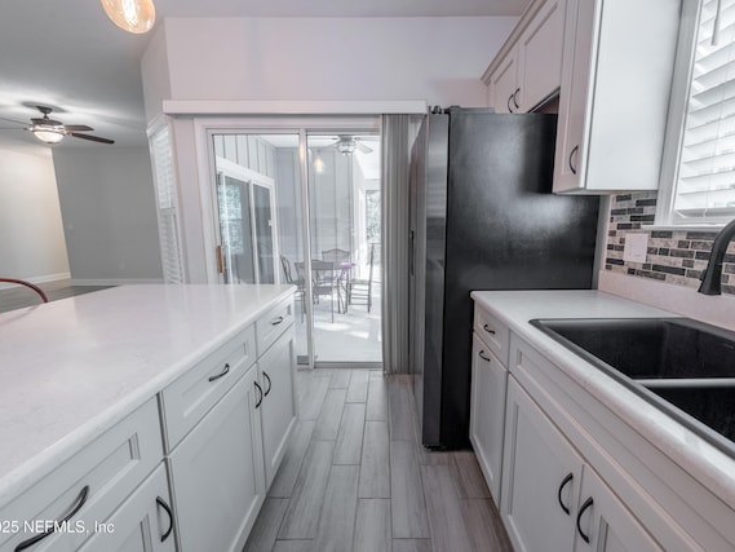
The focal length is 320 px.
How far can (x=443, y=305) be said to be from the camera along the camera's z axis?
1.68m

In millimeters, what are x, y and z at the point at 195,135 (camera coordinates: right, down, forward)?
(-1359, -1122, 2655)

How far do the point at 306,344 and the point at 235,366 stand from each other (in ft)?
6.28

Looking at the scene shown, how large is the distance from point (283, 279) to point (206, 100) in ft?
5.13

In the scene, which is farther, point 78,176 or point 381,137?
point 78,176

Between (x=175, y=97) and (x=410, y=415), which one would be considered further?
(x=175, y=97)

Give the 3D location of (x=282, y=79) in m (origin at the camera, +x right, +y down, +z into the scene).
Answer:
(-0.65, -1.52, 2.54)

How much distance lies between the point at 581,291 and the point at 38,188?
9.99m

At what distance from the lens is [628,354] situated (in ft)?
3.66

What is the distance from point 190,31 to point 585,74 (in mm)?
2764

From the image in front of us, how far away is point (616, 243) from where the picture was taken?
1.48 metres

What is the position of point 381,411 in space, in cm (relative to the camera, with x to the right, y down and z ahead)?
(11, 95, 226)

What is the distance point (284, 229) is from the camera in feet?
9.68

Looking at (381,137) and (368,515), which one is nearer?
(368,515)

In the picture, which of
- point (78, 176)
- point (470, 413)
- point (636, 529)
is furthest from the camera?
point (78, 176)

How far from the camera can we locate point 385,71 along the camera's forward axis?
2496mm

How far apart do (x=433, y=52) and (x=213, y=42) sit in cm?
168

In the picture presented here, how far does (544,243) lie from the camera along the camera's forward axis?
161cm

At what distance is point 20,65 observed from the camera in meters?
3.22

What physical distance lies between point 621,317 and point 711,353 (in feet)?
0.82

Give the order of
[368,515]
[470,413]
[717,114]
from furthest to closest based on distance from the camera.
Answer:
[470,413] > [368,515] > [717,114]

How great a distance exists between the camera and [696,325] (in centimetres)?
103

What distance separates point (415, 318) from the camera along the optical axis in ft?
8.13
